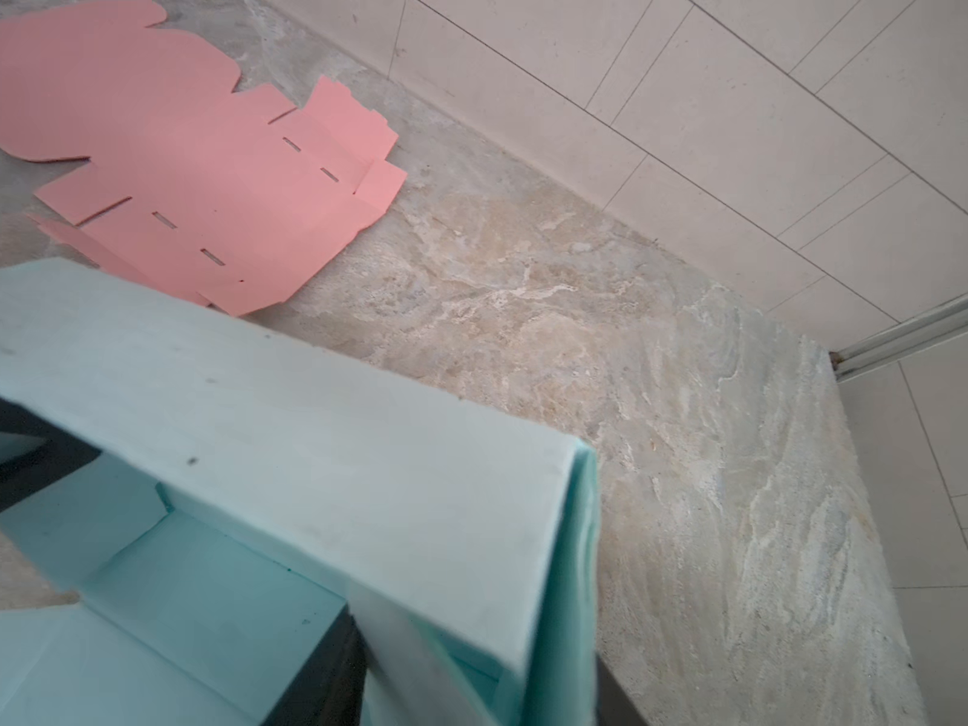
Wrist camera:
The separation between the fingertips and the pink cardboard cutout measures 37.9 centimetres.
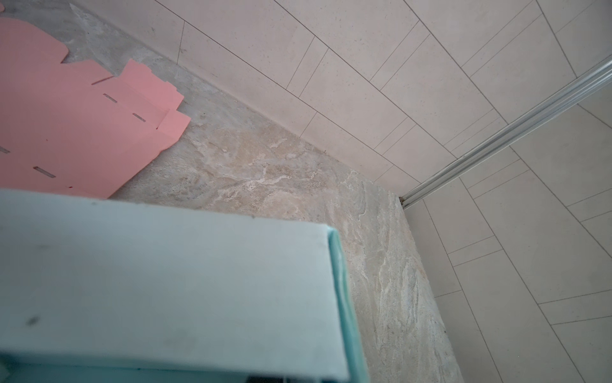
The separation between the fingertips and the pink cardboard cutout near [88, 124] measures 37.8 centimetres.
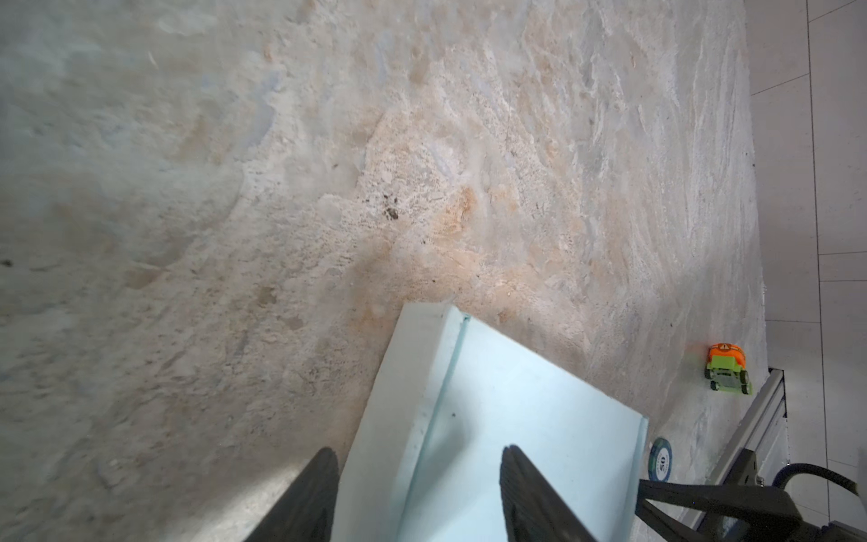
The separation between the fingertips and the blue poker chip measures 29.4 centimetres.
